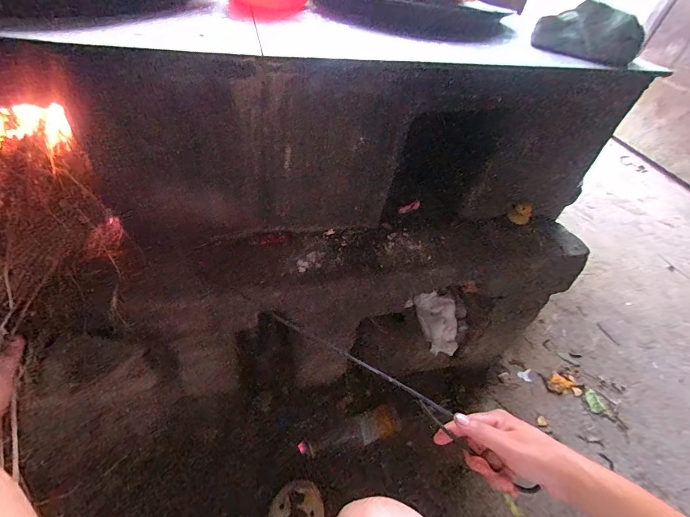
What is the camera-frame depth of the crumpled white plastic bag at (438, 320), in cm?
81.6
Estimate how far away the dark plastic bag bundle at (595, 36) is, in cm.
56.6
